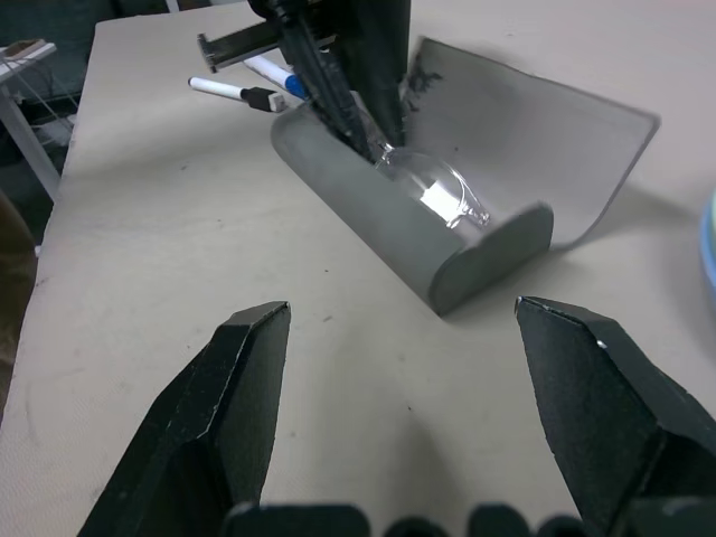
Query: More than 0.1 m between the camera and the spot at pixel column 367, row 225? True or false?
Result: True
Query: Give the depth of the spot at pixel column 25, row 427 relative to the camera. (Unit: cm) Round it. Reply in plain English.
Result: The spot at pixel column 25, row 427 lies at roughly 15 cm from the camera.
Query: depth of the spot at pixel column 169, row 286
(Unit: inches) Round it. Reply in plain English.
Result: From the viewpoint of this photo, the spot at pixel column 169, row 286 is 8 in away.
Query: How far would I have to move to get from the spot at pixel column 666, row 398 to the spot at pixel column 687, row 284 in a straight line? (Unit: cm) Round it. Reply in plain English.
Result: In the real scene, the spot at pixel column 666, row 398 and the spot at pixel column 687, row 284 are separated by 14 cm, point to point.
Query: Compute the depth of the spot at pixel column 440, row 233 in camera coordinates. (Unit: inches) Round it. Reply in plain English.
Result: In camera coordinates, the spot at pixel column 440, row 233 has a depth of 6 in.
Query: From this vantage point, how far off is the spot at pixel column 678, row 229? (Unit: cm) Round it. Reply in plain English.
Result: Relative to the camera, the spot at pixel column 678, row 229 sits at a depth of 19 cm.
